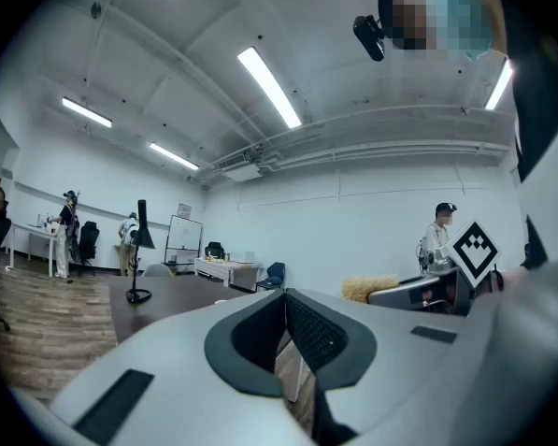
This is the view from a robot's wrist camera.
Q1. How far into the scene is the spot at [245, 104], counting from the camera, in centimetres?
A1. 211.9 centimetres.

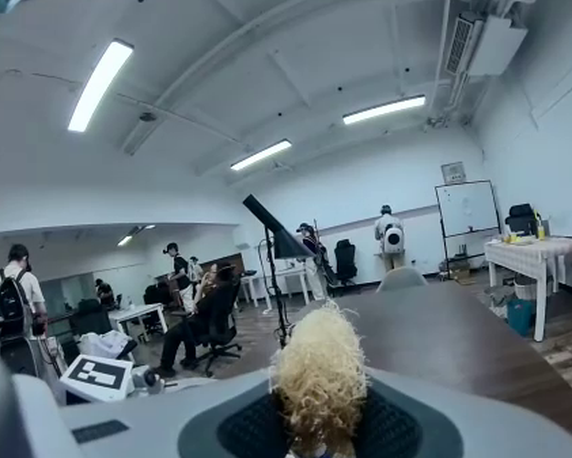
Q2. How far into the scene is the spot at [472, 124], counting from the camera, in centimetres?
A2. 290.3 centimetres.

